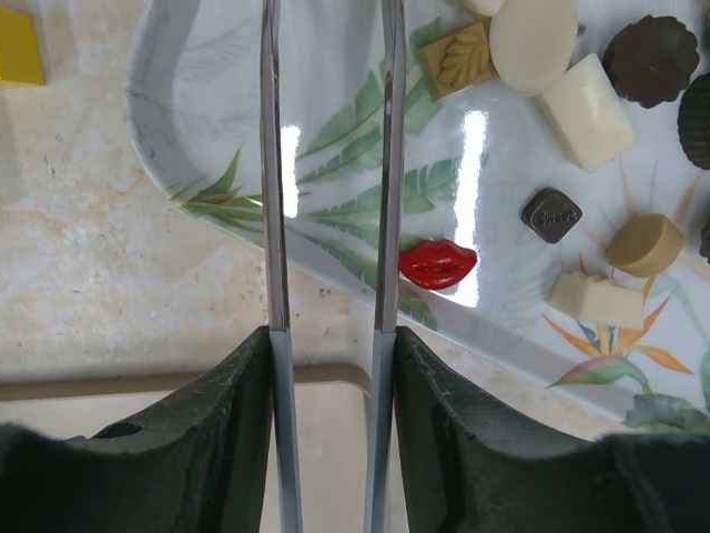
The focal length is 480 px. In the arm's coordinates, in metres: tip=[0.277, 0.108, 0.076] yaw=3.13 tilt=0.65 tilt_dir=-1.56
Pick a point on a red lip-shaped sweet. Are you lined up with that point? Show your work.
Red lip-shaped sweet: at (438, 263)
Going straight down, the gripper lands at: (339, 298)
Gap right in the image ≈ 0.040 m
Gap up in the image ≈ 0.013 m
Image right, in the arm's axes = (cos(yaw), sin(yaw)) = (cos(3.13), sin(3.13)) = (-1.000, 0.012)
Image up, in the arm's axes = (-sin(yaw), cos(yaw)) = (-0.012, -1.000)
Move = gap right × image right + gap up × image up = 0.040 × (-1.000, 0.012) + 0.013 × (-0.012, -1.000) = (-0.040, -0.013) m
New position = tip + move = (0.277, 0.108) + (-0.040, -0.013) = (0.237, 0.095) m
Length of the move = √((-0.040)² + (-0.013)²) = 0.042 m
Lined up (within 0.02 m)? 0.042 ≥ 0.02, so no
